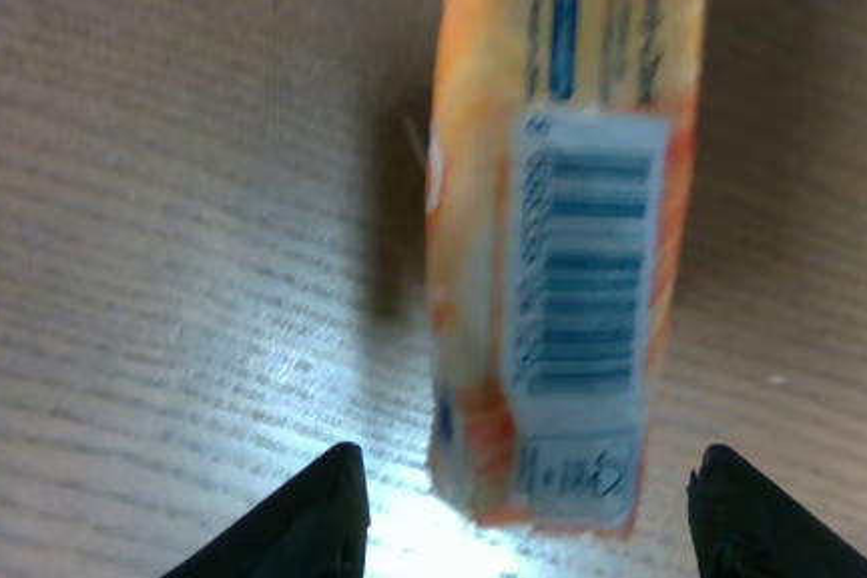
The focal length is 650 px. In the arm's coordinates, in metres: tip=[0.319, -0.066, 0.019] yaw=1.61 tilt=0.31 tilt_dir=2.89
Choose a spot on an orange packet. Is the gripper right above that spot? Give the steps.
Orange packet: at (574, 5)
Spot straight below the gripper: (502, 397)
Gap right in the picture ~ 0.003 m
Gap up in the picture ~ 0.062 m
Picture right, in the arm's axes = (cos(yaw), sin(yaw)) = (cos(1.61), sin(1.61)) = (-0.039, 0.999)
Picture up, in the arm's axes = (-sin(yaw), cos(yaw)) = (-0.999, -0.039)
Move = gap right * picture right + gap up * picture up = 0.003 * (-0.039, 0.999) + 0.062 * (-0.999, -0.039) = (-0.062, 0.001) m
New position = tip + move = (0.319, -0.066) + (-0.062, 0.001) = (0.257, -0.065) m
Length of the move = sqrt((-0.062)**2 + 0.001**2) = 0.062 m
Lined up (within 0.02 m)? 0.062 >= 0.02, so no
